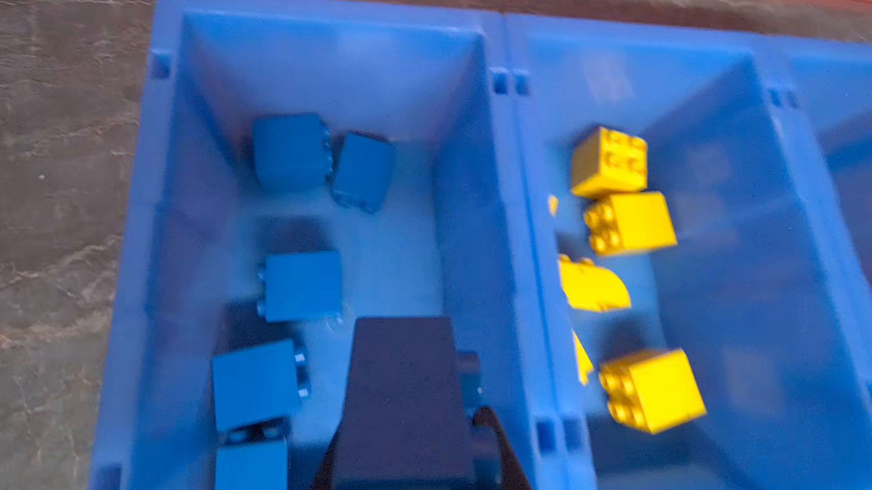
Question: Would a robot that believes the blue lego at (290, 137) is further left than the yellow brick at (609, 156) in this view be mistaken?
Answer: no

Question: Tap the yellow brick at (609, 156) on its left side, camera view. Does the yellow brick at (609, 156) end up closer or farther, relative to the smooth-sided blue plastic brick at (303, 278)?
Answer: farther

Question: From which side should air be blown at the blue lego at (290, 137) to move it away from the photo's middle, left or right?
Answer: right

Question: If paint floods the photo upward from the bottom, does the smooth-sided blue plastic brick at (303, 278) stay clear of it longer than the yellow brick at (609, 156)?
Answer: no

